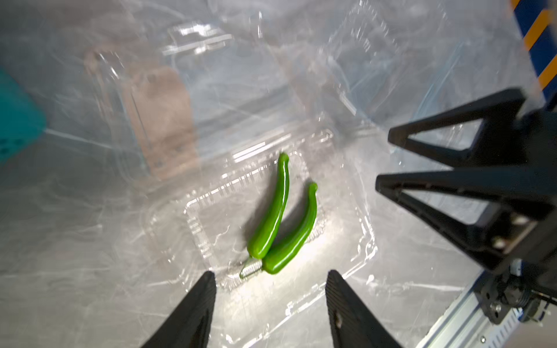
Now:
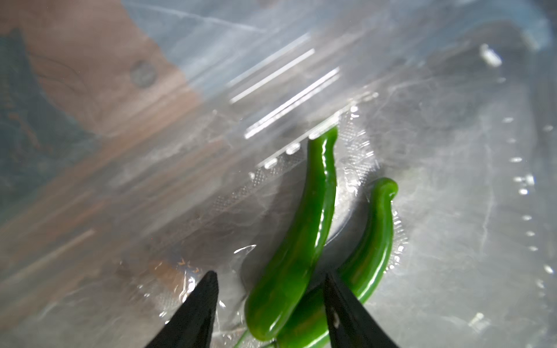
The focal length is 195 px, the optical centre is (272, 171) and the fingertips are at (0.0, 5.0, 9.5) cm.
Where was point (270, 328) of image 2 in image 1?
[262, 249]
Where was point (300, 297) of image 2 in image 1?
[277, 239]
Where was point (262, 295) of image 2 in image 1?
[257, 234]
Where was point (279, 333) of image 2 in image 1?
[266, 259]
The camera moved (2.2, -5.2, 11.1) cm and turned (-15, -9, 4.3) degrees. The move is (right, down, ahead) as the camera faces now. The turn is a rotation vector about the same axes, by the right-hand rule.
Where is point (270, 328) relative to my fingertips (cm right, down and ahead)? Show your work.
Same point in image 1: (262, 249)
Lens distortion: small
With the camera's turn undone = (262, 249) rotated by (15, 9, -4.3) degrees = (296, 194)
Parallax in y = 194 - 328 = -134 px
Pixels from centre = 194 - 171 = 23 px
Depth = (focal length * move down - pixels from centre * move ahead) / parallax = (195 * (-5.2) - 23 * 11.1) / (-134) = (-1014 - 255.3) / (-134) = -1269.3 / (-134) = 9.5 cm
Right of the camera ~ -0.1 cm
Down from the camera ~ 7.2 cm
Offset = (right, down, depth) - fingertips = (-0.1, 7.2, 9.5) - (0.0, 5.0, 9.5) = (-0.1, 2.2, 0.0) cm
If I closed now, would that point be between the fingertips? maybe
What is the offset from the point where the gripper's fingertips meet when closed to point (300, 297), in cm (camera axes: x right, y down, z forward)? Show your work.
Same point in image 1: (277, 239)
Lens distortion: small
With the camera's turn undone = (277, 239) rotated by (15, 9, -4.3) degrees = (310, 184)
Parallax in y = 184 - 297 = -113 px
Pixels from centre = 184 - 171 = 13 px
Depth = (focal length * move down - pixels from centre * move ahead) / parallax = (195 * (-5.2) - 13 * 11.1) / (-113) = (-1014 - 144.3) / (-113) = -1158.3 / (-113) = 10.3 cm
Right of the camera ~ 1.5 cm
Down from the camera ~ 6.3 cm
Offset = (right, down, depth) - fingertips = (1.5, 6.3, 10.3) - (0.0, 5.0, 9.5) = (1.5, 1.3, 0.8) cm
If I closed now, would that point be between the fingertips? maybe
